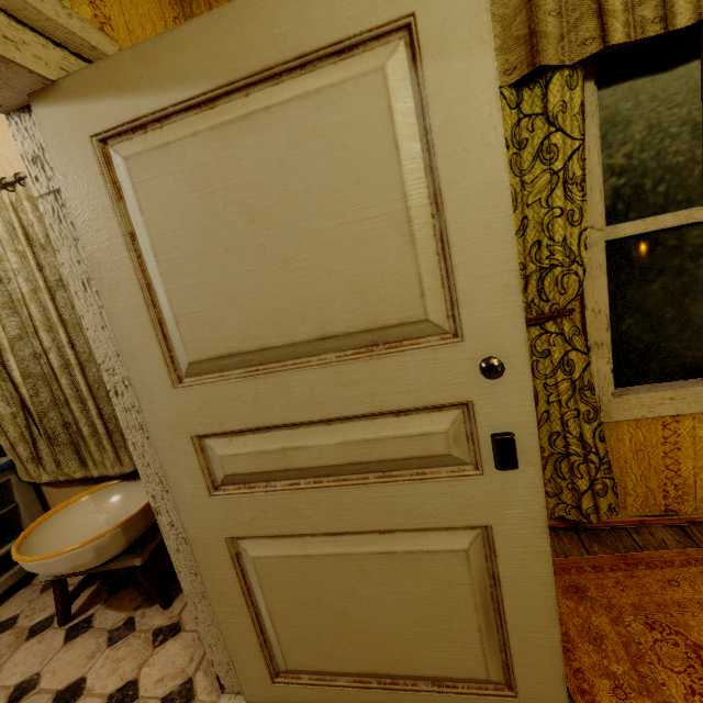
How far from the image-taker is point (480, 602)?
1.03 meters

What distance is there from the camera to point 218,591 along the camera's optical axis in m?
1.21

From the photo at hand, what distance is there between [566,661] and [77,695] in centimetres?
202

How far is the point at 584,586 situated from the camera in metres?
1.51

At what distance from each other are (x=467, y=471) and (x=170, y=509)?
3.24 feet

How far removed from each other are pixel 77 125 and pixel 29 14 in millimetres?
231

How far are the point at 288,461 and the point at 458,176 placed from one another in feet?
2.82

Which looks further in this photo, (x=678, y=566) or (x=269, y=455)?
(x=678, y=566)

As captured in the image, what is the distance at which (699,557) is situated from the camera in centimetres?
152

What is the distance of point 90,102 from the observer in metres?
0.88

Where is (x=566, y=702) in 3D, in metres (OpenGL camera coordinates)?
(0.64, -1.05, -1.05)

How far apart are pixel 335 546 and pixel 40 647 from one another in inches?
77.3

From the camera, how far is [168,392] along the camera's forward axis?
1048mm

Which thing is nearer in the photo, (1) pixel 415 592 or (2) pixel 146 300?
(2) pixel 146 300

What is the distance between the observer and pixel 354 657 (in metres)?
1.17

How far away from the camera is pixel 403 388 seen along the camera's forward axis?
0.91m

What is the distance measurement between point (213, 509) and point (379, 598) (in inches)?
23.2

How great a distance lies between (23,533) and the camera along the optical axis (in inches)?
73.4

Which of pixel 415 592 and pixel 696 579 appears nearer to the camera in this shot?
pixel 415 592

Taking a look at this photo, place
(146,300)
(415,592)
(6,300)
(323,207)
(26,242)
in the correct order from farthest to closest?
(6,300)
(26,242)
(415,592)
(146,300)
(323,207)

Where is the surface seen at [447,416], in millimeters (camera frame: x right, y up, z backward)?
(251, -171, -919)

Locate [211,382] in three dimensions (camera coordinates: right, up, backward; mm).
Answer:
(-405, -90, -1016)

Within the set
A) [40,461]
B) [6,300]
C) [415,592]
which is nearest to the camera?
[415,592]
